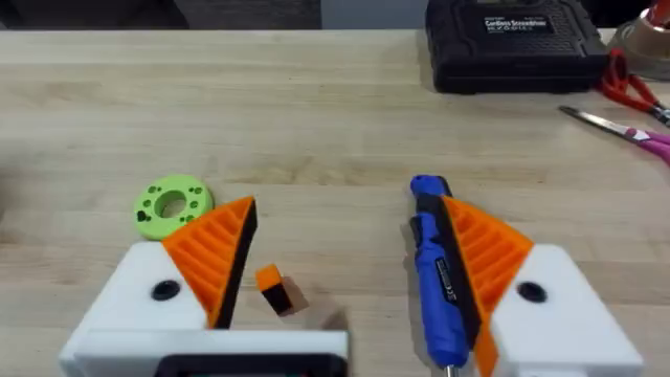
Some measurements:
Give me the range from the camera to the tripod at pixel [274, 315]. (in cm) no tripod visible
Estimate the camera's range to the spot at [248, 21]. (in cm) 206.6
Find a screwdriver and give the pixel. [434, 266]
